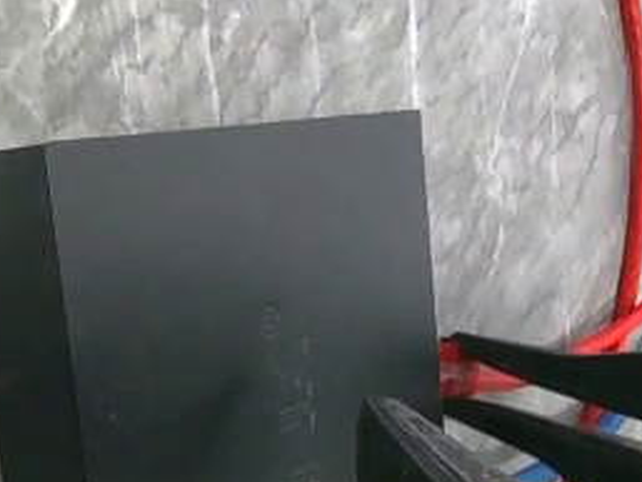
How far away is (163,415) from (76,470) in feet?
0.059

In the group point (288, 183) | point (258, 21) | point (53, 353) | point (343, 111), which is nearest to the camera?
point (53, 353)

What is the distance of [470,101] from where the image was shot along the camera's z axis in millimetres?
282

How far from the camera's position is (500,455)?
29.1cm

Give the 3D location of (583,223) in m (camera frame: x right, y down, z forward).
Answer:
(0.083, -0.005, 0.335)

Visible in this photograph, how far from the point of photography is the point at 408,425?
0.130 m

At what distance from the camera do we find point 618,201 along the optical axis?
35.7cm

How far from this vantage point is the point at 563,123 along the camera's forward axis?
324 mm

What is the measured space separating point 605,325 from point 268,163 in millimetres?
204

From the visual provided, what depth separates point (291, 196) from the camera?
184mm

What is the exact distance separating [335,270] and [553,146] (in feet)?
0.482

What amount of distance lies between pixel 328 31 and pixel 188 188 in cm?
8.3

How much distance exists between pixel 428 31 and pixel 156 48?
97mm

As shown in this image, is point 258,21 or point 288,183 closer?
point 288,183

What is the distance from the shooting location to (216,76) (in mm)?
204

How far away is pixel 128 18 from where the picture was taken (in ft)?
0.609

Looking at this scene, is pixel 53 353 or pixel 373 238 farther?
pixel 373 238

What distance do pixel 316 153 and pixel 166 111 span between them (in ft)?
0.101

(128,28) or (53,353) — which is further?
(128,28)

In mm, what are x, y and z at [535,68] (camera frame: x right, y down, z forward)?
(63, -51, 311)

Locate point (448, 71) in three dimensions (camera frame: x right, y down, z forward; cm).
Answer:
(3.3, -4.5, 27.3)

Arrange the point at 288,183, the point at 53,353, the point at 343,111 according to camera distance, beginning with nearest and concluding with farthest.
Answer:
the point at 53,353 < the point at 288,183 < the point at 343,111

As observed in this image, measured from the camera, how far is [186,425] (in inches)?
6.38
